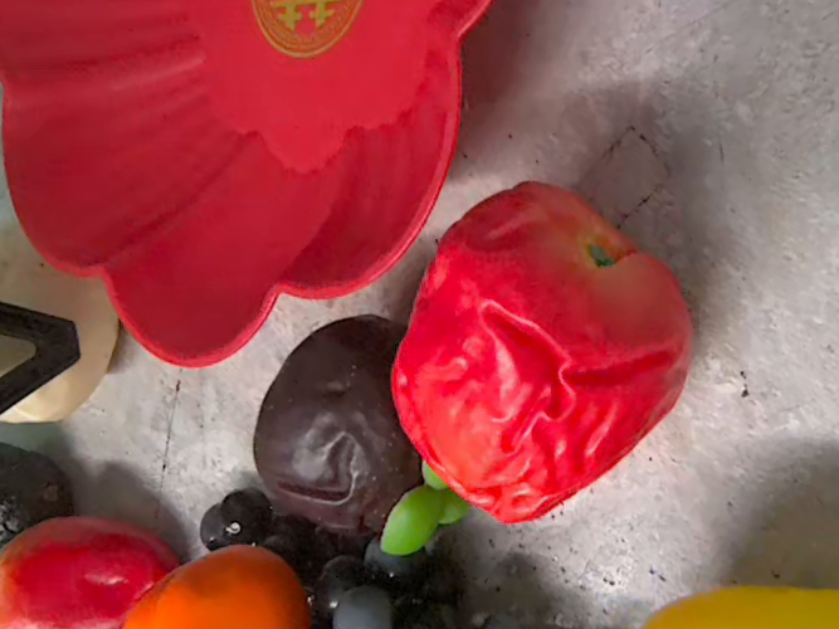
the big red fruit at 540,367 grasp width = 70 millimetres
